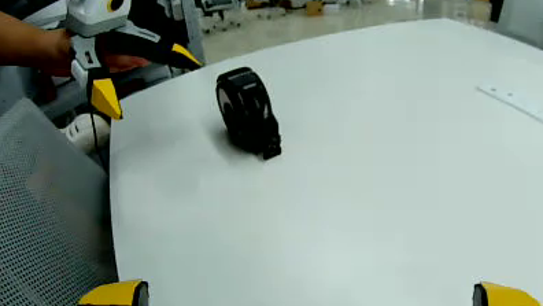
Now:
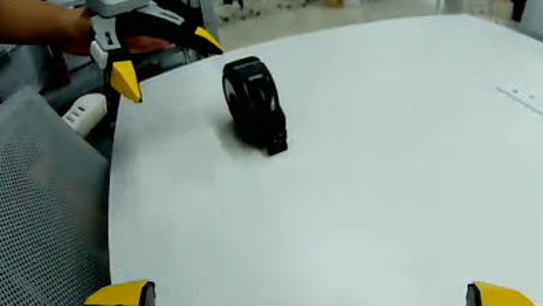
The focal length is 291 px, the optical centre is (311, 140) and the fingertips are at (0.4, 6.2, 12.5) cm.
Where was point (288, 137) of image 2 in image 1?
[282, 142]
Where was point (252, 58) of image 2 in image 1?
[245, 68]
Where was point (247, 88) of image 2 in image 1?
[242, 97]
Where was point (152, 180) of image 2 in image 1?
[149, 188]
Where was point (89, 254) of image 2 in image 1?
[93, 266]
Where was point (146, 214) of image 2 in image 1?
[143, 222]
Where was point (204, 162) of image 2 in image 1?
[200, 169]
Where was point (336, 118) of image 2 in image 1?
[326, 123]
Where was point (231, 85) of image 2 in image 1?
[225, 95]
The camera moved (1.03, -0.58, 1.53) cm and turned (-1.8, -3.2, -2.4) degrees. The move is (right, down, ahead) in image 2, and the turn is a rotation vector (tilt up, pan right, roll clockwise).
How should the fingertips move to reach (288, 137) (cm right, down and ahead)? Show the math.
Match in image 1: (282, 142)
Lens distortion: small
Corrected for the turn = (282, 142) rotated by (1.8, 3.2, 2.4) degrees = (298, 132)
Parallax in x = 298 - 288 = 10 px
Pixels from centre = 298 - 311 = -13 px
Depth = (focal length * move right - pixels from centre * move ahead) / parallax = (291 * 1.03 - (-13) * 1.53) / 10 = (299.73 - (-19.89)) / 10 = 319.62 / 10 = 32.0 cm
Right of the camera = (x - centre x) * depth / focal length = (288 - 311) * 32.0 / 291 = -2.5 cm
Down from the camera = (y - centre y) * depth / focal length = (137 - 140) * 32.0 / 291 = -0.3 cm
Offset = (right, down, depth) - fingertips = (-2.5, -0.3, 32.0) - (0.4, 6.2, 12.5) = (-2.9, -6.5, 19.5) cm
Between the fingers? no
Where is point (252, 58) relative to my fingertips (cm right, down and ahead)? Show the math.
Match in image 1: (245, 68)
Lens distortion: too large to triangulate
Depth by eye ~ 31.6 cm
Right of the camera ~ -6.7 cm
Down from the camera ~ -9.3 cm
Offset = (right, down, depth) - fingertips = (-6.7, -9.3, 31.6) - (0.4, 6.2, 12.5) = (-7.1, -15.5, 19.1) cm
Between the fingers? no
